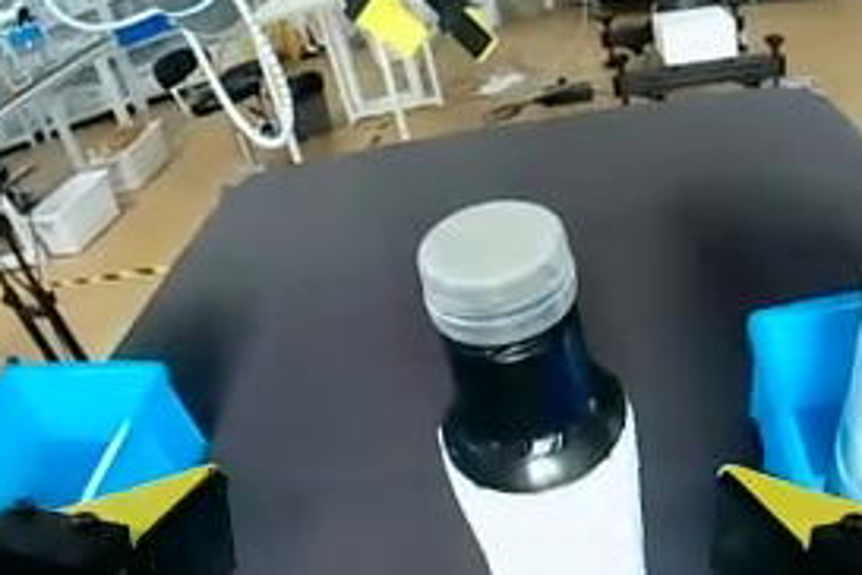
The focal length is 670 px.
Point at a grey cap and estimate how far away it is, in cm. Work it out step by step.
Position in the image: (497, 273)
Edge pixels: (425, 288), (573, 258)
Apparent span = sqrt((573 - 425)**2 + (288 - 258)**2) = 151 px
Real span ~ 3.8 cm
Distance = focal length * real span / apparent span = 670 * 3.8 / 151 = 16.9 cm
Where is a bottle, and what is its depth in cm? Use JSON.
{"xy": [541, 424], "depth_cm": 18.4}
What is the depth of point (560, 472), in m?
0.188
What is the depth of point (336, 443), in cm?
38.8
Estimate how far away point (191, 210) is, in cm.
256.2
